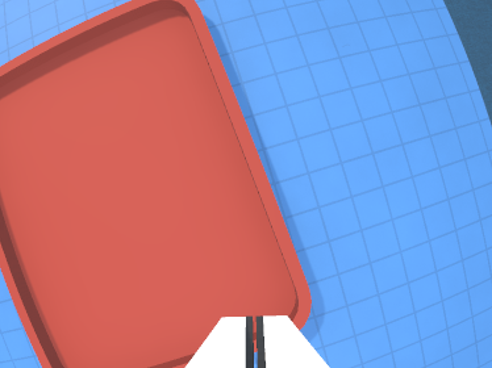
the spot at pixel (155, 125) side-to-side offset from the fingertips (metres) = 0.055 to the left
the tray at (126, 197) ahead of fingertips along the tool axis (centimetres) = 12.3
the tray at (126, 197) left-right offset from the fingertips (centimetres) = 7.3 to the left
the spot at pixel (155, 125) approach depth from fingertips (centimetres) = 14.1
